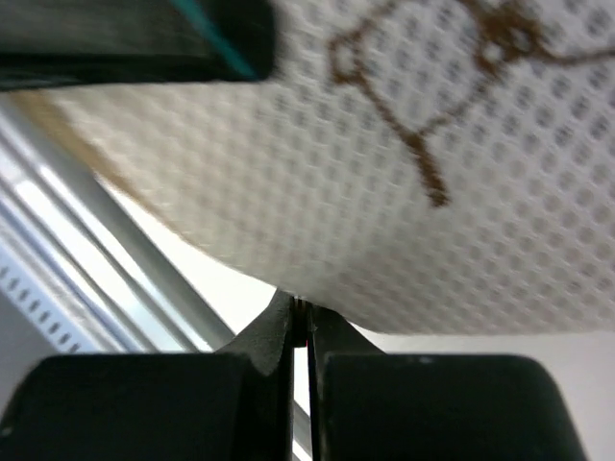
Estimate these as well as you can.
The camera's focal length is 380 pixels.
Prompt: How far is point (137, 270) from me, looking through this camera? Roughly is fine.
Response: about 230 millimeters

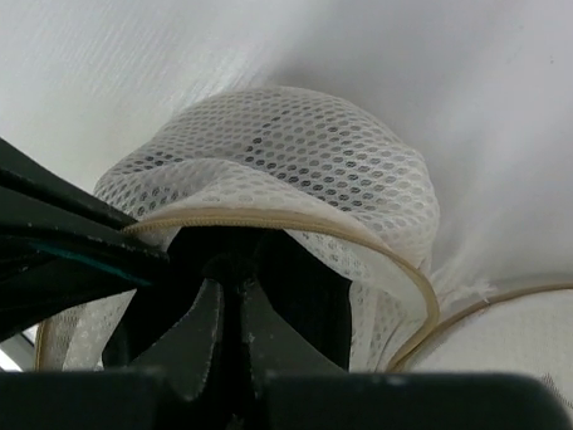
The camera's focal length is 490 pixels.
Prompt: How far is point (136, 76) from me, looking through this camera? Roughly is fine.
Response: about 262 millimeters

